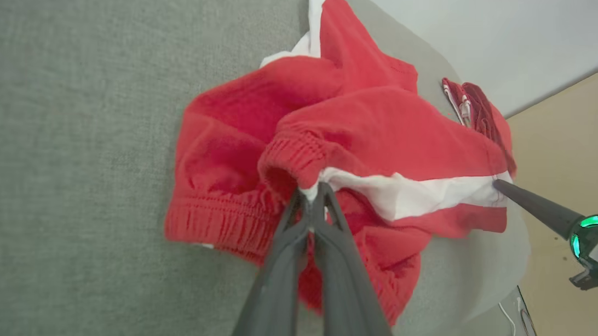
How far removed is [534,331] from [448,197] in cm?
125.8

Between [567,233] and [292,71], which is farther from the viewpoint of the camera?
[567,233]

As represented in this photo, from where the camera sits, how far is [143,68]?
14.0 centimetres

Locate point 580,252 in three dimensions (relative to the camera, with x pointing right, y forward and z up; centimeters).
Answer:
(23.0, 19.3, -6.8)

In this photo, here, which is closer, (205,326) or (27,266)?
(27,266)

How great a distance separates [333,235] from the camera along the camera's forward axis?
3.11 inches

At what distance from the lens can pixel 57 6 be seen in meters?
0.126

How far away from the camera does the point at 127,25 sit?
0.143 metres

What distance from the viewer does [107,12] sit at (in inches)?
5.48

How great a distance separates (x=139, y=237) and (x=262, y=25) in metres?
0.173

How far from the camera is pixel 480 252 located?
308 mm

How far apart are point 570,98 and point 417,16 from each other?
88.5 cm

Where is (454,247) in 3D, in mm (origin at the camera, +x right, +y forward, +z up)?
(168, 272, -85)

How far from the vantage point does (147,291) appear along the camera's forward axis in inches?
4.40

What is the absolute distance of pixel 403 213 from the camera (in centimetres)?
19.8

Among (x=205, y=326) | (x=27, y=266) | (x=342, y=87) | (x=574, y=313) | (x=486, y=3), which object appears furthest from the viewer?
(x=574, y=313)

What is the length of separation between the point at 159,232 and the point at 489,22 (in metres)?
0.937

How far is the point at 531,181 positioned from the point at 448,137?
47.34 inches

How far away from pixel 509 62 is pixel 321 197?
1.090 metres

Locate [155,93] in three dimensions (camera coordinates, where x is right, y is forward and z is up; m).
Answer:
(-0.074, 0.139, 0.038)

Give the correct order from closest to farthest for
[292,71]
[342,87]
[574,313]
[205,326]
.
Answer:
[205,326] < [292,71] < [342,87] < [574,313]

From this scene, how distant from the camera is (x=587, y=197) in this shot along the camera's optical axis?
916mm

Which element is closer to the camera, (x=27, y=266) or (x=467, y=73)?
(x=27, y=266)
